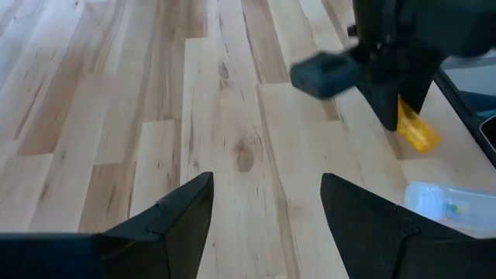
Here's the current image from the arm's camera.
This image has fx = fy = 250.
### How far does the bottle located at column 459, row 206 sit to either side of the jaws?
17.1 cm to the right

### How far does the arm still need to advance before the fingertips are even with the bottle located at column 459, row 206?
8.8 cm

### As seen by the hand camera, should the hand move up or down to line up on the bottle located at column 459, row 206?
down

